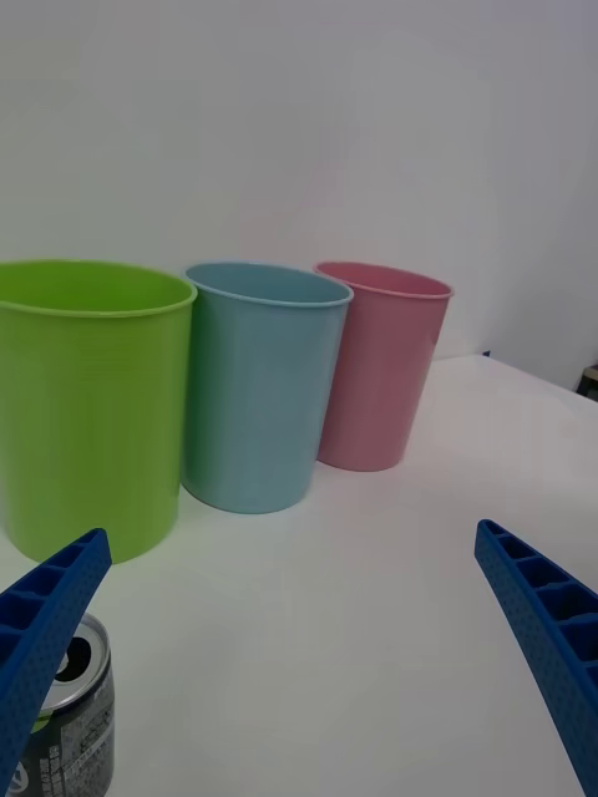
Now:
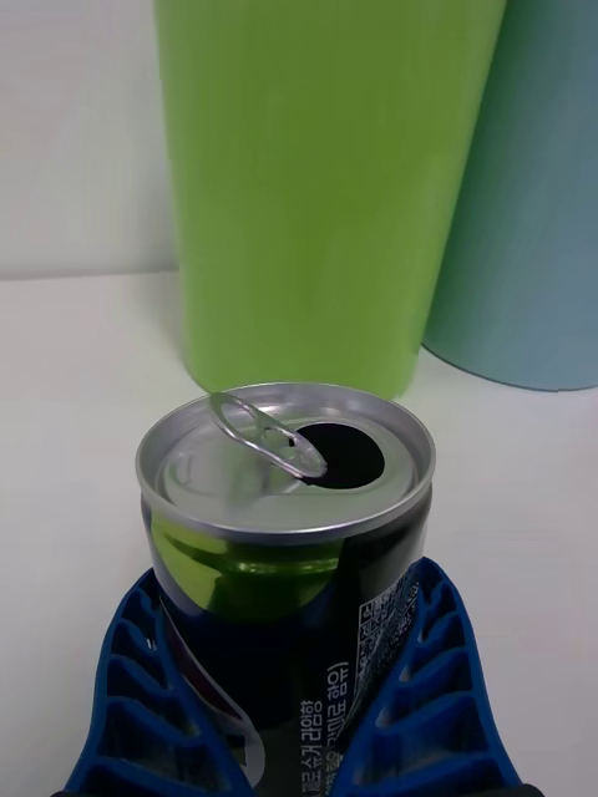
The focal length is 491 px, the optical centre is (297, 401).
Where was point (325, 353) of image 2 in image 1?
[105, 522]
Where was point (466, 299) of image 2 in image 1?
[202, 461]
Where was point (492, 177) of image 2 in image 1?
[203, 397]
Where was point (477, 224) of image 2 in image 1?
[200, 420]
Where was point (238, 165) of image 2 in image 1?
[36, 432]
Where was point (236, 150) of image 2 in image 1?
[34, 425]
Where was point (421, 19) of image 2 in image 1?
[132, 368]
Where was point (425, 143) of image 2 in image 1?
[147, 412]
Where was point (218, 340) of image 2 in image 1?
[30, 522]
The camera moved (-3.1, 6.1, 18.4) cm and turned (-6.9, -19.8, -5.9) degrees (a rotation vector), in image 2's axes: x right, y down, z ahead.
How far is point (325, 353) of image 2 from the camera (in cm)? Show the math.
Same point in image 1: (105, 522)
Lens distortion: small
Without the rotation = (105, 522) rotated by (6.9, 19.8, 5.9) degrees = (278, 444)
Parallax in y = 444 - 353 = 91 px
Pixels from centre = 444 - 401 = 43 px
Depth = (focal length * move down - pixels from centre * move ahead) / parallax = (491 * 6.1 - 43 * 18.4) / 91 = (2995.1 - 791.2) / 91 = 2203.9 / 91 = 24.2 cm
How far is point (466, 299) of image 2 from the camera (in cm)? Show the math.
Same point in image 1: (202, 461)
Lens distortion: small
Without the rotation = (202, 461) rotated by (6.9, 19.8, 5.9) degrees = (371, 400)
Parallax in y = 400 - 299 = 101 px
Pixels from centre = 400 - 401 = -1 px
Depth = (focal length * move down - pixels from centre * move ahead) / parallax = (491 * 6.1 - (-1) * 18.4) / 101 = (2995.1 - (-18.4)) / 101 = 3013.5 / 101 = 29.8 cm
